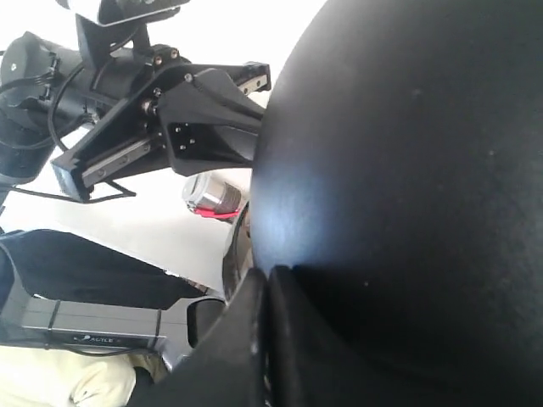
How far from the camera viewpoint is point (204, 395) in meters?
0.061

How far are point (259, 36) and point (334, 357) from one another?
0.821 metres

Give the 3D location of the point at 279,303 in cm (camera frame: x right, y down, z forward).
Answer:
(0.2, 2.6, 9.4)

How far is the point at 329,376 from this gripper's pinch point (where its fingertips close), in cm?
5.4

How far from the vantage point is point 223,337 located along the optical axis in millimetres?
81

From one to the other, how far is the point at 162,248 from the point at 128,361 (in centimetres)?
38.8

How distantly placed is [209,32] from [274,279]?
76.8 centimetres

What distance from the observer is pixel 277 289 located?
10.1 cm

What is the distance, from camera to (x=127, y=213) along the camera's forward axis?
88.9 centimetres

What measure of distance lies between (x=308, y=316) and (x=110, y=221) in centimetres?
86.4

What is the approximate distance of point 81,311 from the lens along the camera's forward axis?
0.586 meters

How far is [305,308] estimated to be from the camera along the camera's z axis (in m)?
0.092

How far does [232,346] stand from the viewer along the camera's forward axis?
0.077m

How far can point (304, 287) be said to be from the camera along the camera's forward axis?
11.4cm

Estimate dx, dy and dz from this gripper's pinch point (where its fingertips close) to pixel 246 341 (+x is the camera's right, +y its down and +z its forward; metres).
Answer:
(-0.004, -0.003, -0.041)

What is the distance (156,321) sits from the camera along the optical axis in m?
0.581

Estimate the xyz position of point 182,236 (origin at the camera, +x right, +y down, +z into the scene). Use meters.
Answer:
(-0.201, 0.112, 0.965)

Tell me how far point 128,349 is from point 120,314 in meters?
0.049

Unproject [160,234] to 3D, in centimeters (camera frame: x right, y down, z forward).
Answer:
(-24.6, 10.6, 94.1)
